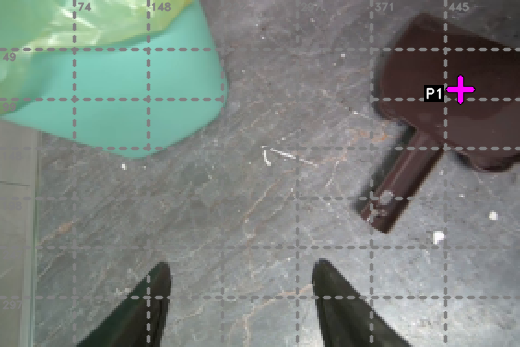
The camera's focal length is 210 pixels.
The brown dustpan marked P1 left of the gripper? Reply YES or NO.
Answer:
NO
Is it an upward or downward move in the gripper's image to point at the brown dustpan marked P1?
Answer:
In the camera picture, the vertical way to aim at the brown dustpan marked P1 is up.
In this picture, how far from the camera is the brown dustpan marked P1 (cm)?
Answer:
Seen from the camera, the brown dustpan marked P1 lies at a depth of 23.3 centimeters.
